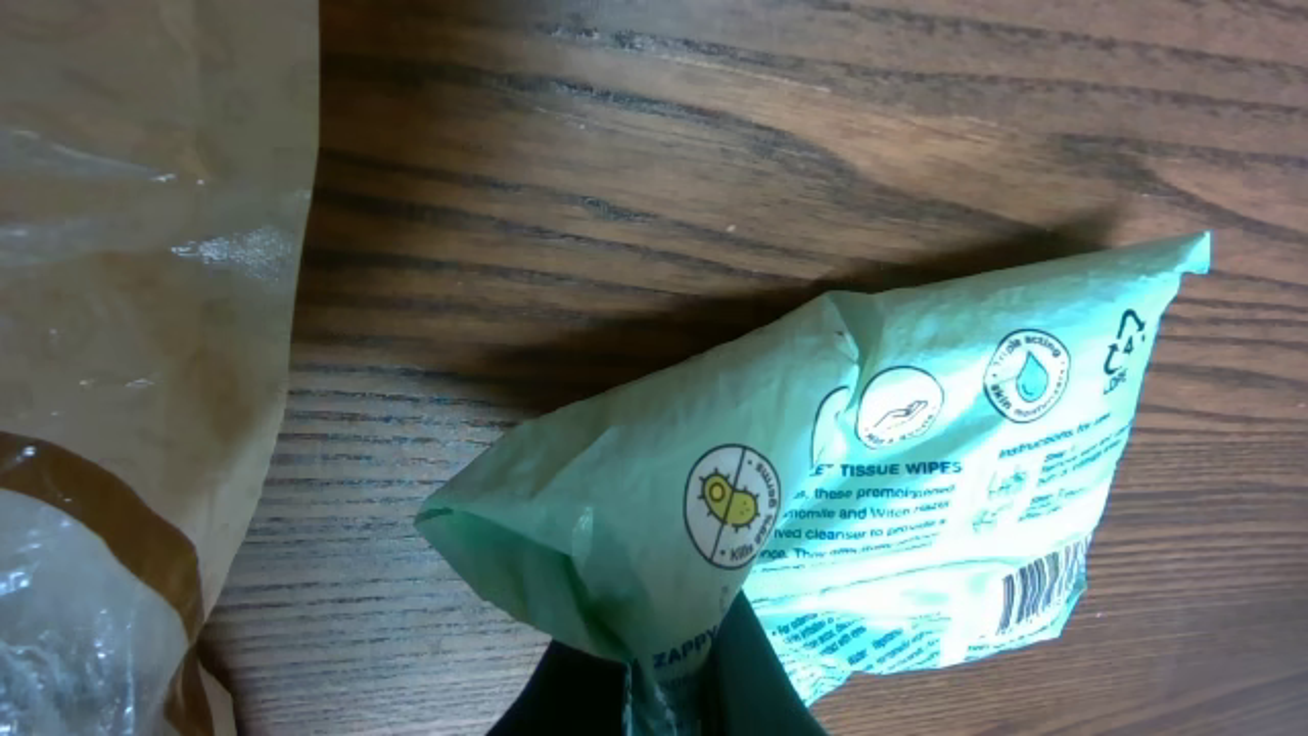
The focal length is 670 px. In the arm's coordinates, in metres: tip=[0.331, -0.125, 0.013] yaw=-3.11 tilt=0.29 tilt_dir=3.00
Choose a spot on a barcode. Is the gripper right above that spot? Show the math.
Barcode: at (1037, 589)
Going straight down, the gripper lands at: (613, 501)
Error right in the image ≈ 0.066 m
Error up in the image ≈ -0.010 m
Image right, in the arm's axes = (cos(yaw), sin(yaw)) = (cos(-3.11), sin(-3.11)) = (-1.000, -0.032)
Image up, in the arm's axes = (-sin(yaw), cos(yaw)) = (0.032, -1.000)
Move = error right · image right + error up · image up = 0.066 · (-1.000, -0.032) + (-0.010) · (0.032, -1.000) = (-0.066, 0.008) m
Target = tip + move = (0.331, -0.125) + (-0.066, 0.008) = (0.265, -0.117) m
Length of the move = √((-0.066)² + 0.008²) = 0.066 m
Lined up (within 0.02 m)? 0.066 ≥ 0.02, so no
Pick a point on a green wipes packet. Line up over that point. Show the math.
Green wipes packet: at (869, 456)
Going straight down, the gripper lands at: (613, 501)
Error right in the image ≈ 0.030 m
Error up in the image ≈ 0.022 m
Image right, in the arm's axes = (cos(yaw), sin(yaw)) = (cos(-3.11), sin(-3.11)) = (-1.000, -0.032)
Image up, in the arm's axes = (-sin(yaw), cos(yaw)) = (0.032, -1.000)
Move = error right · image right + error up · image up = 0.030 · (-1.000, -0.032) + 0.022 · (0.032, -1.000) = (-0.029, -0.023) m
Target = tip + move = (0.331, -0.125) + (-0.029, -0.023) = (0.302, -0.148) m
Length of the move = √((-0.029)² + (-0.023)²) = 0.037 m
Lined up before the move (within 0.02 m)? 0.037 ≥ 0.02, so no
